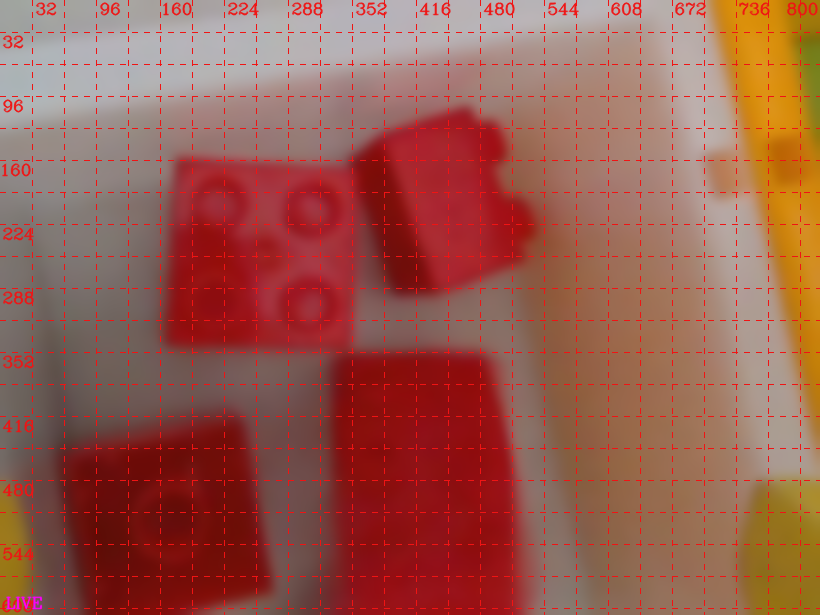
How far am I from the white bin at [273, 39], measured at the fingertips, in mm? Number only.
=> 64
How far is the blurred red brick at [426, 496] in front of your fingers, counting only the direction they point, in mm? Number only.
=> 49
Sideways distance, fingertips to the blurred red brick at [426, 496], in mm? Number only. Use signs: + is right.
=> 8
